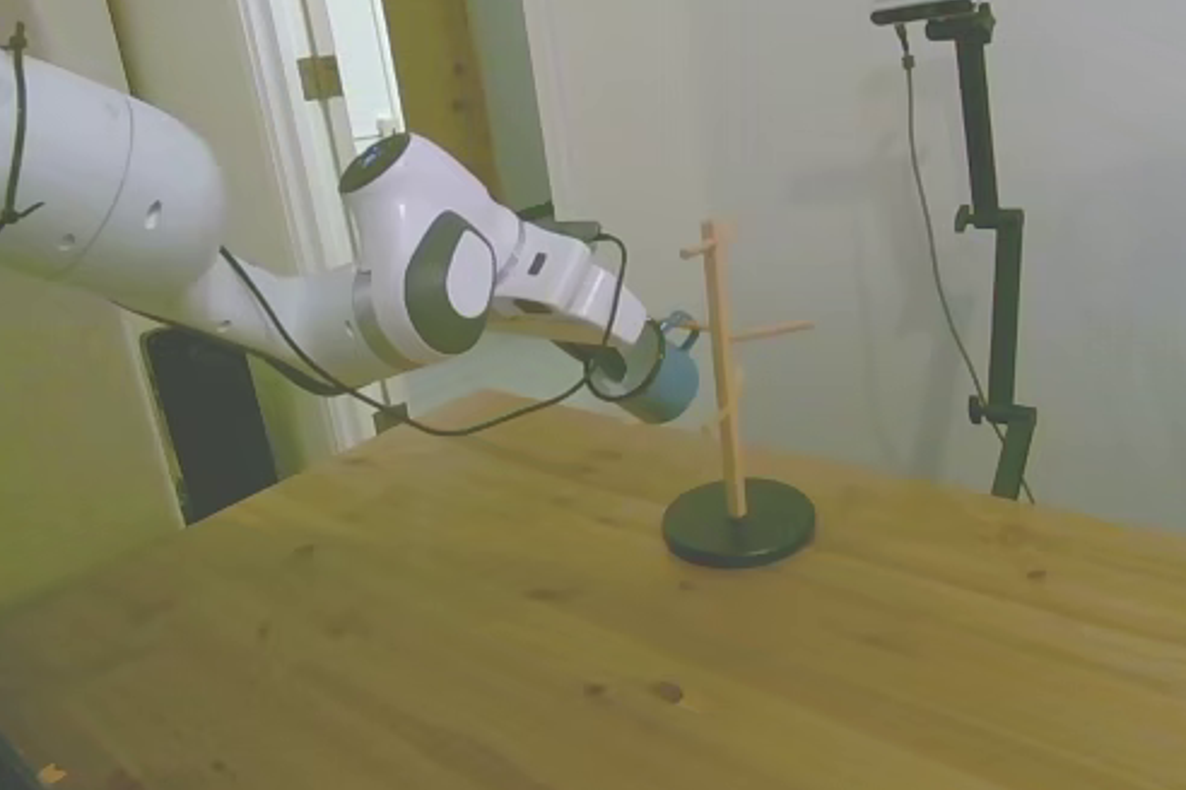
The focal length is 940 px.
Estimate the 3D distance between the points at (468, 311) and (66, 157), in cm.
29.1
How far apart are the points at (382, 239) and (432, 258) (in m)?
0.04
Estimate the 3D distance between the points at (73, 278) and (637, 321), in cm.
43.2
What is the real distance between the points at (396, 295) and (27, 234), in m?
0.24
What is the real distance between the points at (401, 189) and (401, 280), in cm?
7.3
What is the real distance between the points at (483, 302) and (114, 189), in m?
0.28
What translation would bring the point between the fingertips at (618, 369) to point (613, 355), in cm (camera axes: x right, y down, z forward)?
-0.5, -1.6, -2.5
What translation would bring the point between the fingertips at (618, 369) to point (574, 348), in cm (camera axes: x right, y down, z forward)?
-4.1, -2.5, -4.7
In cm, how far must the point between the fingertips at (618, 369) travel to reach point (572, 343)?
7.7
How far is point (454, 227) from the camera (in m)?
0.70
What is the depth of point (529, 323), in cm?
86.4
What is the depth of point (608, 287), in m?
0.79
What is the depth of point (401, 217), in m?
0.69
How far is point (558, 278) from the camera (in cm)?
76.5
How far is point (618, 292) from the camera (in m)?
0.79
